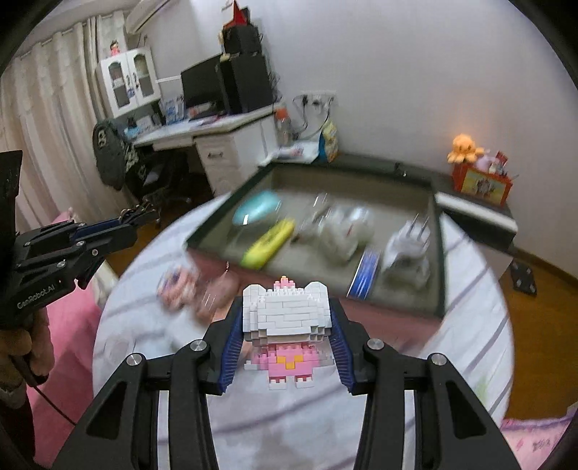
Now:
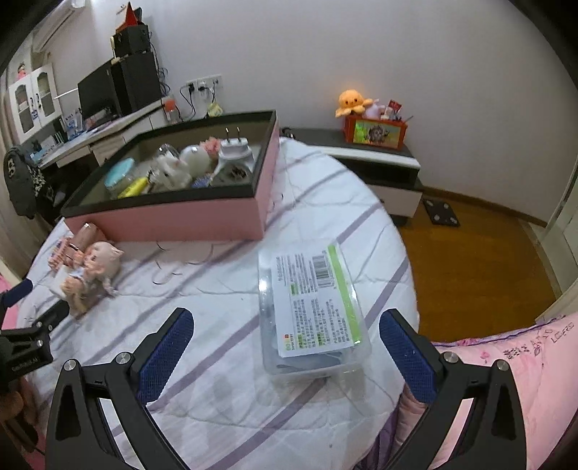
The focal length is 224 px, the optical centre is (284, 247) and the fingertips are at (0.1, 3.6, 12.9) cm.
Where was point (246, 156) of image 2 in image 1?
[424, 253]
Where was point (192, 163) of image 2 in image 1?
[359, 233]
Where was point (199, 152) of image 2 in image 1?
[368, 224]
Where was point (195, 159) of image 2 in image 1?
[363, 230]
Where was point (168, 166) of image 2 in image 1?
[337, 234]
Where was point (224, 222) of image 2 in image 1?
[403, 328]
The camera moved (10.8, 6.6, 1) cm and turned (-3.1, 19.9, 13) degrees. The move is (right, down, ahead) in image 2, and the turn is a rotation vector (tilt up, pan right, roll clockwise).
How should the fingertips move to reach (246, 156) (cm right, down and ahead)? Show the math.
Match in image 1: (424, 253)
Lens distortion: too large to triangulate
Estimated depth ≈ 22.3 cm
Right of the camera ≈ -4.1 cm
Down from the camera ≈ -9.8 cm
Offset = (right, down, depth) − fingertips = (-4.1, -9.8, 22.3) − (0.1, 3.6, 12.9) = (-4.2, -13.4, 9.4) cm
Is that point where the fingertips would close? no
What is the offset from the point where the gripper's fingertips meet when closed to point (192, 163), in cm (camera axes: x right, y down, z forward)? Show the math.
Match in image 1: (359, 233)
Lens distortion: too large to triangulate
Estimated depth ≈ 24.5 cm
Right of the camera ≈ -11.4 cm
Down from the camera ≈ -10.4 cm
Offset = (right, down, depth) − fingertips = (-11.4, -10.4, 24.5) − (0.1, 3.6, 12.9) = (-11.5, -14.0, 11.6) cm
Is that point where the fingertips would close? no
